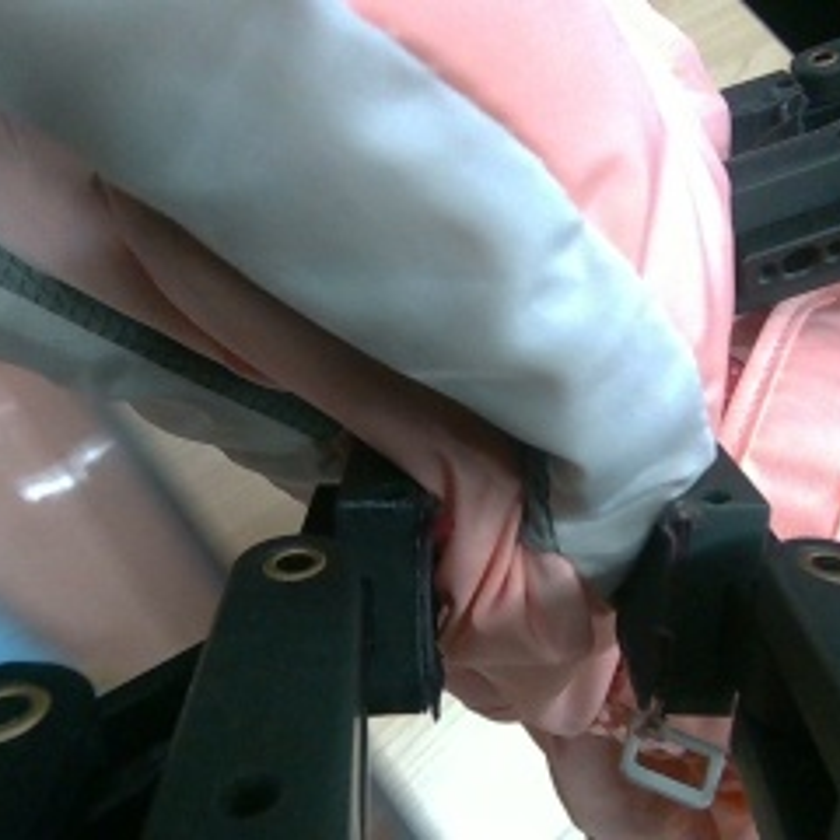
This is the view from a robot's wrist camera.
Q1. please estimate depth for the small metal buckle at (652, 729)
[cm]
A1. It's roughly 9.2 centimeters from the lens.

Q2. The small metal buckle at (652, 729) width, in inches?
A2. Best guess: 0.5 inches.

